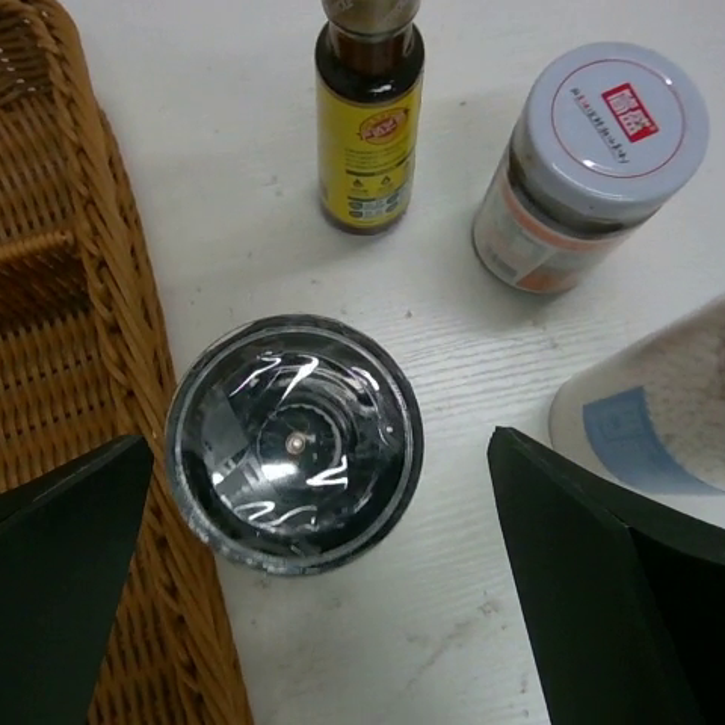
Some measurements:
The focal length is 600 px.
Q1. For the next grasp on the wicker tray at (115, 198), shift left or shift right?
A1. left

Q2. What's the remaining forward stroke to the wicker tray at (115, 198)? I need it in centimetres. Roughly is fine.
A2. 12

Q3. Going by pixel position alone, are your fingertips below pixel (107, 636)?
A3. no

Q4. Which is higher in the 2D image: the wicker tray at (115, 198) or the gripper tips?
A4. the wicker tray at (115, 198)

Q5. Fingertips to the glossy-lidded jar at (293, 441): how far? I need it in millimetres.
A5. 9

